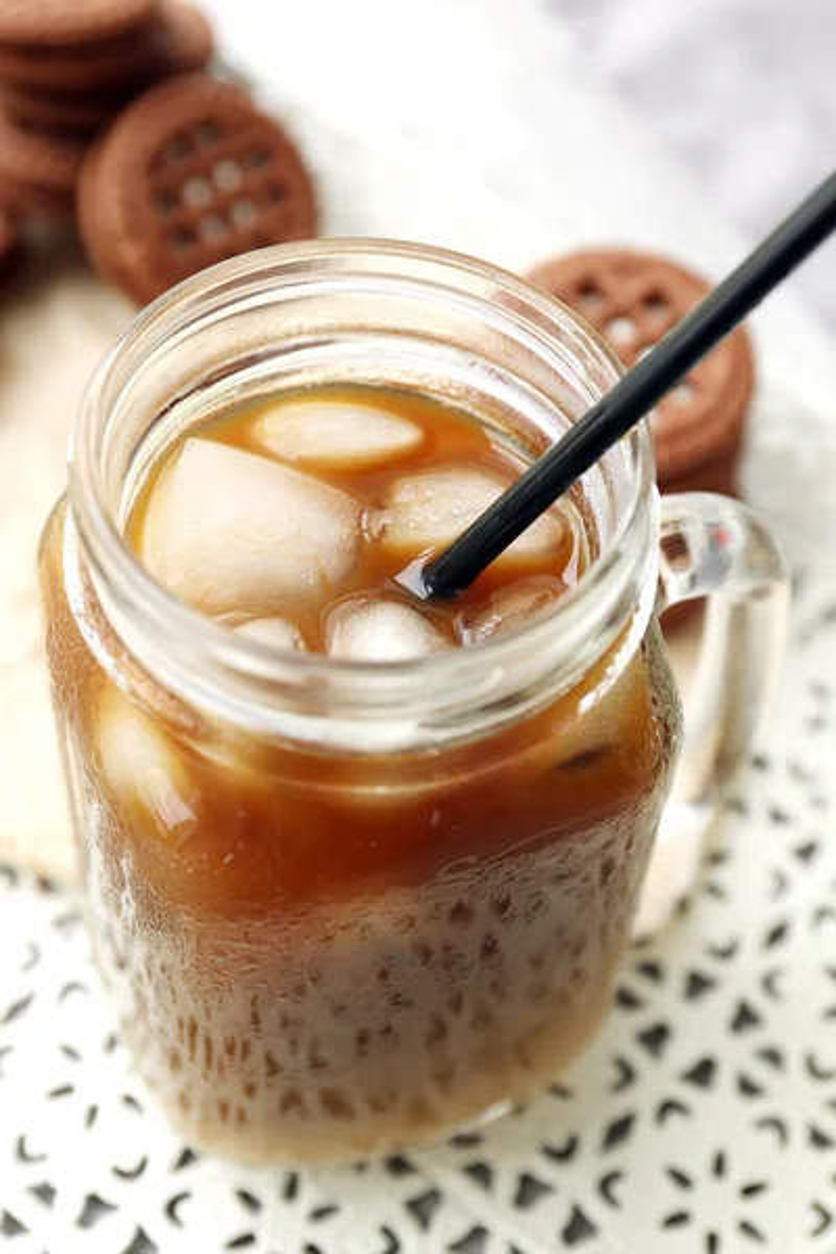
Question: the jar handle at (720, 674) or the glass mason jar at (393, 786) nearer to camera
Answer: the glass mason jar

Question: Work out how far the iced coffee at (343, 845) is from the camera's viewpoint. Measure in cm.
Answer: approx. 33.3 cm

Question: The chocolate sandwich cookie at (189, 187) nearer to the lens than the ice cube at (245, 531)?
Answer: nope

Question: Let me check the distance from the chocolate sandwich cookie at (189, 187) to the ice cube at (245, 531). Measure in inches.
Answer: approx. 6.8 in

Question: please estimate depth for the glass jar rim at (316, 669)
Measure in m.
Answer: approx. 0.317 m

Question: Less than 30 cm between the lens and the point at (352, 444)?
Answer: nope

